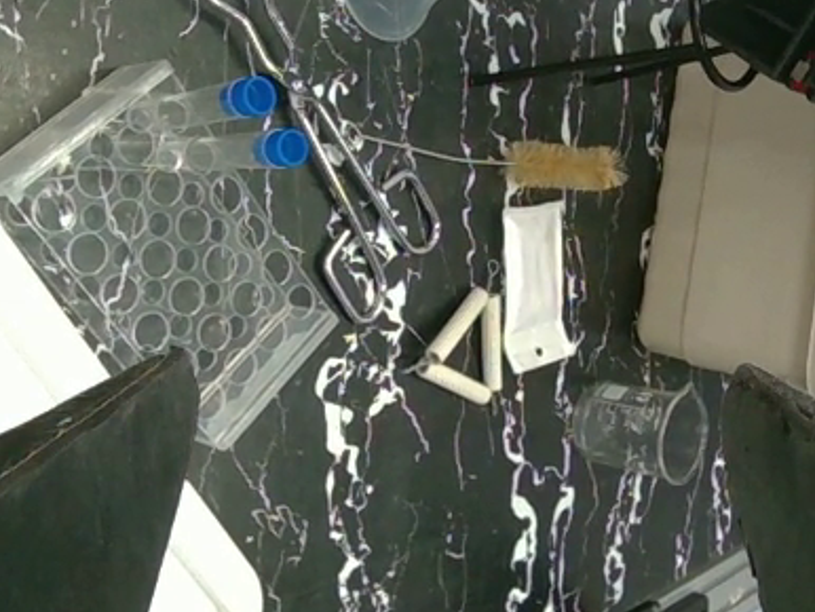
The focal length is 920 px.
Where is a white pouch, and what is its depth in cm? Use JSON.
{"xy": [539, 345], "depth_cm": 55.1}
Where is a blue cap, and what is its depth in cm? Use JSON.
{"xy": [279, 148], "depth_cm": 30.4}
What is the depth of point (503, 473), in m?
0.542
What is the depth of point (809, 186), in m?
0.553
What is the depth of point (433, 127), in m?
0.481
